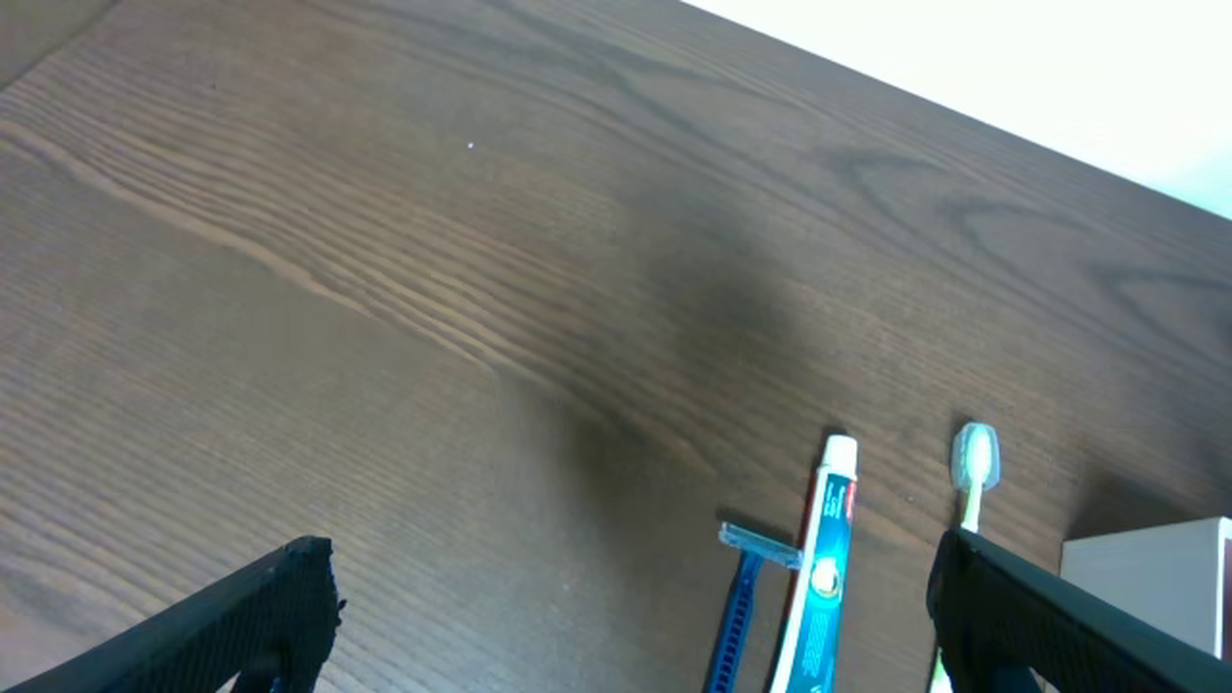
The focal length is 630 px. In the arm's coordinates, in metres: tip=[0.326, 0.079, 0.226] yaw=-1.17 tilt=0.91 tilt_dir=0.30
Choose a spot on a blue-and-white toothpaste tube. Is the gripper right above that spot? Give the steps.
Blue-and-white toothpaste tube: pixel (797, 647)
Going straight down, the gripper lands at: (556, 620)
Offset right in the image ≈ 0.117 m
Offset up in the image ≈ -0.011 m
Image right, in the arm's axes = (cos(yaw), sin(yaw)) = (cos(-1.17), sin(-1.17)) = (0.390, -0.921)
Image up, in the arm's axes = (-sin(yaw), cos(yaw)) = (0.921, 0.390)
Move = offset right · image right + offset up · image up = 0.117 · (0.390, -0.921) + (-0.011) · (0.921, 0.390) = (0.035, -0.112) m
New position = tip + move = (0.326, 0.079) + (0.035, -0.112) = (0.361, -0.033) m
Distance to move = √(0.035² + (-0.112)²) = 0.117 m
Lined up (within 0.02 m)? 0.117 ≥ 0.02, so no
